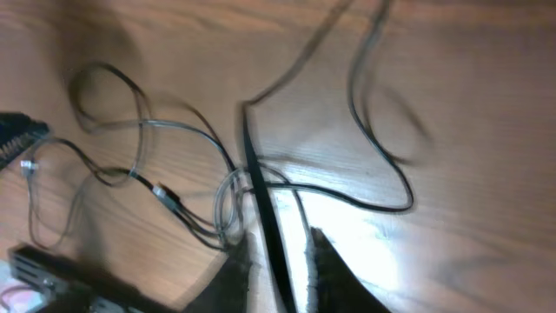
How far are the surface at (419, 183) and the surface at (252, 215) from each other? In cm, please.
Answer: about 17.7 centimetres
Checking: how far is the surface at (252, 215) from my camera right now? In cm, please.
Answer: about 32.5 centimetres
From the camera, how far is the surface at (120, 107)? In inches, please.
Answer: about 14.5 inches
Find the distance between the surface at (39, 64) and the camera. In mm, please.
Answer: about 415 millimetres
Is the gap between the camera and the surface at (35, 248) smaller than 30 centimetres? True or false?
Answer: false
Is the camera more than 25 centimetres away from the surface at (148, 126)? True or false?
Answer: true
